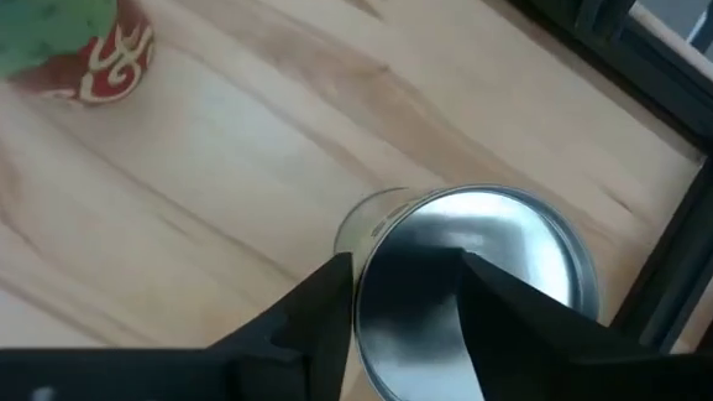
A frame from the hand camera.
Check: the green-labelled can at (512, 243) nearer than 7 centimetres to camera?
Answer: No
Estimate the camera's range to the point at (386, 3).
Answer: About 20.2 centimetres
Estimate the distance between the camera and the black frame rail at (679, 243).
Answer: About 21.1 centimetres
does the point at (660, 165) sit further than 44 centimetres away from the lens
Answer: No
